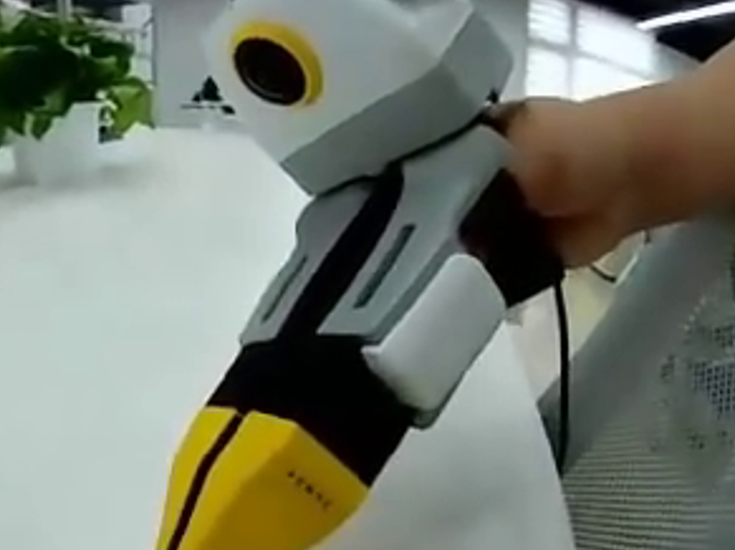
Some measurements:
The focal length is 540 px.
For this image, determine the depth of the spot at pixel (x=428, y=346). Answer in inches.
4.4 in
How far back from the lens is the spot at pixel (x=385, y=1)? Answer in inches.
4.9 in
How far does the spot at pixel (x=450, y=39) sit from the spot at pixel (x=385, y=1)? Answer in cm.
1.8 cm
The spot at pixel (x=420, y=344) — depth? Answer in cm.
11.2 cm
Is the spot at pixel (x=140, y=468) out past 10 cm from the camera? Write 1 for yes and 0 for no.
1
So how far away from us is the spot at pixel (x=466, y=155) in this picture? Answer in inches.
5.4 in
